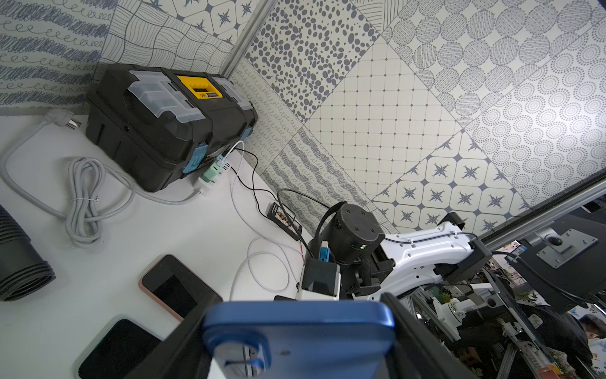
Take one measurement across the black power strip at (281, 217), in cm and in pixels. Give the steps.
Physical size ≈ 14.2 cm
Edges: (268, 206), (300, 233)
Size in the image = √((300 − 268)² + (233 − 206)²) = 42 px
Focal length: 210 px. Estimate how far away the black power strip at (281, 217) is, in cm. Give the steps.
Distance from the camera = focal length × physical size ÷ size in the image = 210 × 14.2 ÷ 42 = 71.0 cm
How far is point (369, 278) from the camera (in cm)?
31.3
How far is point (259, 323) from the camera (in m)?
0.072
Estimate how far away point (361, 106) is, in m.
0.705
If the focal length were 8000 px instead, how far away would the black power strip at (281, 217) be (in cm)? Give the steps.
Distance from the camera = focal length × physical size ÷ size in the image = 8000 × 14.2 ÷ 42 = 2704.8 cm
